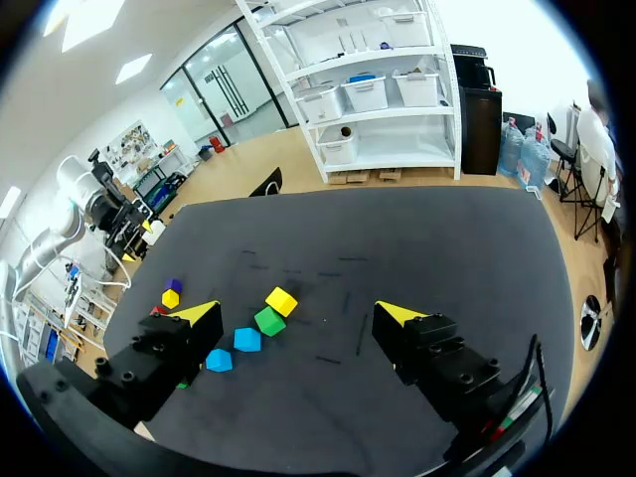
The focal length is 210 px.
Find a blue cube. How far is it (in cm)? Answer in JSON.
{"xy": [245, 337], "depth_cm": 26.6}
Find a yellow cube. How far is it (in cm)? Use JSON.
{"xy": [279, 298], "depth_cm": 29.3}
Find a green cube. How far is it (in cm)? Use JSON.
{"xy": [270, 322], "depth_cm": 27.0}
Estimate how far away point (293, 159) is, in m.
2.471
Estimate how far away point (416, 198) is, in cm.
35.5
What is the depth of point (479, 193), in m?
0.296
